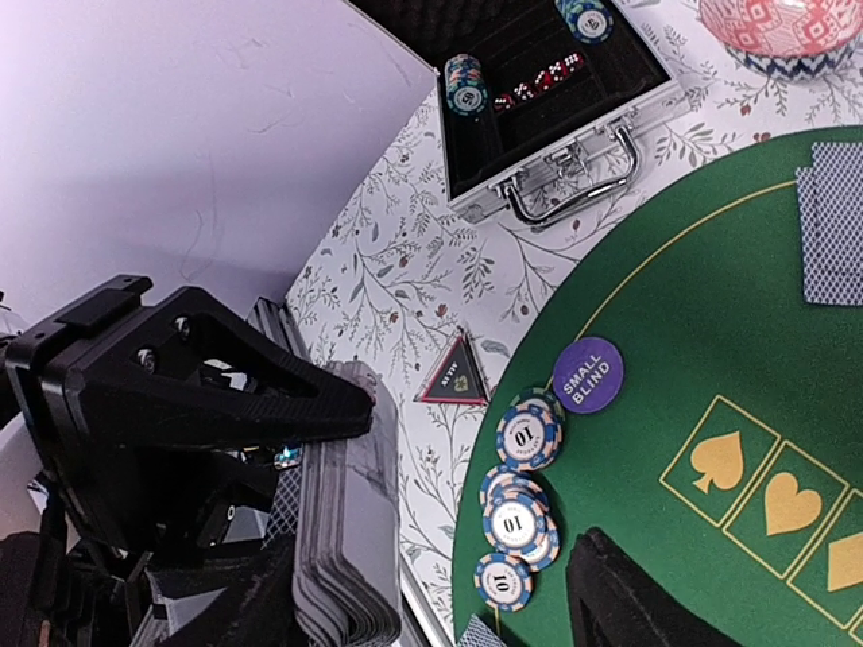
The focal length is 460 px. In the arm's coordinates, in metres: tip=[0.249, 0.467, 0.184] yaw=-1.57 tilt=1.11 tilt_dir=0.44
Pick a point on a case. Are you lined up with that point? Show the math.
Case: pixel (558, 135)
Going straight down, the gripper lands at: (650, 533)
Gap right in the picture: about 0.008 m, ignoring height (the point only appears left of the landing spot because of the viewpoint)
Gap up in the picture: about 0.259 m
Picture right, in the arm's axes = (cos(yaw), sin(yaw)) = (cos(-1.57), sin(-1.57)) = (0.001, -1.000)
Picture up, in the arm's axes = (-sin(yaw), cos(yaw)) = (1.000, 0.001)
Move = gap right * picture right + gap up * picture up = 0.008 * (0.001, -1.000) + 0.259 * (1.000, 0.001) = (0.259, -0.008) m
Goal = tip + move = (0.249, 0.467) + (0.259, -0.008) = (0.508, 0.459) m
Distance to move = sqrt(0.259^2 + (-0.008)^2) = 0.259 m
Lined up (within 0.02 m)? 0.259 >= 0.02, so no
